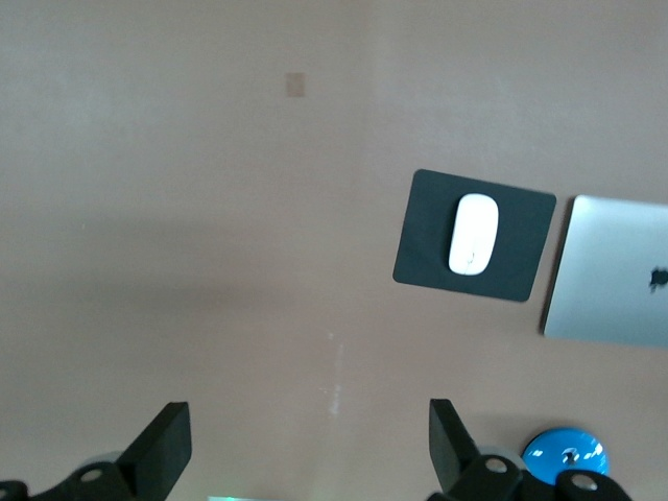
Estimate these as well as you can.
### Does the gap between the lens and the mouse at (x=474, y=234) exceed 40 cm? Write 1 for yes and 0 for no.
1

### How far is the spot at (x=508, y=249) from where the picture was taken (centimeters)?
The spot at (x=508, y=249) appears at a camera distance of 57.9 cm.

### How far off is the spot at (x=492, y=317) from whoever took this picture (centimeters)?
In this image, the depth of the spot at (x=492, y=317) is roughly 60.1 cm.

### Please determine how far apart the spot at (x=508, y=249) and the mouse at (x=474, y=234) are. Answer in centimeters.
The distance from the spot at (x=508, y=249) to the mouse at (x=474, y=234) is 6.9 cm.

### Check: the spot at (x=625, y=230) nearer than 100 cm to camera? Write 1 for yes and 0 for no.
1

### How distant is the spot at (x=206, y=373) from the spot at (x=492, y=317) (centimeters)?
The segment joining the spot at (x=492, y=317) and the spot at (x=206, y=373) has a length of 43.6 cm.

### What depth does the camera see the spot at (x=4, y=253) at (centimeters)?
Relative to the camera, the spot at (x=4, y=253) sits at a depth of 55.6 cm.

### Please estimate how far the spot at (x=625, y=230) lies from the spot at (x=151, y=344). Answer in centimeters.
Straight-line distance, the spot at (x=625, y=230) to the spot at (x=151, y=344): 70.5 cm.

